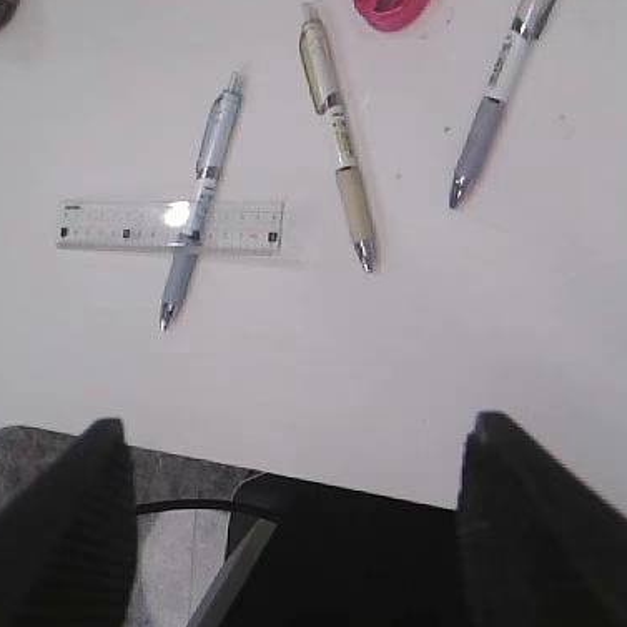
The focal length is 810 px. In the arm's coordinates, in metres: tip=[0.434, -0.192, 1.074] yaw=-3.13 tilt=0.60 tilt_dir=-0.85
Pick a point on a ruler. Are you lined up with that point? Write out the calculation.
Ruler: at (241, 228)
Going straight down, the gripper lands at: (531, 329)
Error right in the picture ≈ -0.148 m
Error up in the picture ≈ 0.053 m
Picture right, in the arm's axes = (cos(yaw), sin(yaw)) = (cos(-3.13), sin(-3.13)) = (-1.000, -0.012)
Picture up, in the arm's axes = (-sin(yaw), cos(yaw)) = (0.012, -1.000)
Move = error right × picture right + error up × picture up = -0.148 × (-1.000, -0.012) + 0.053 × (0.012, -1.000) = (0.149, -0.051) m
Target = tip + move = (0.434, -0.192) + (0.149, -0.051) = (0.583, -0.243) m
Length of the move = √(0.149² + (-0.051)²) = 0.157 m
Lined up (within 0.02 m)? 0.157 ≥ 0.02, so no
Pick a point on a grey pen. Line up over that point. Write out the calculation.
Grey pen: at (227, 107)
Going straight down, the gripper lands at: (531, 329)
Error right in the picture ≈ -0.163 m
Error up in the picture ≈ 0.122 m
Picture right, in the arm's axes = (cos(yaw), sin(yaw)) = (cos(-3.13), sin(-3.13)) = (-1.000, -0.012)
Picture up, in the arm's axes = (-sin(yaw), cos(yaw)) = (0.012, -1.000)
Move = error right × picture right + error up × picture up = -0.163 × (-1.000, -0.012) + 0.122 × (0.012, -1.000) = (0.164, -0.120) m
Target = tip + move = (0.434, -0.192) + (0.164, -0.120) = (0.598, -0.312) m
Length of the move = √(0.164² + (-0.120)²) = 0.203 m
Lined up to begin with (within 0.02 m)? 0.203 ≥ 0.02, so no
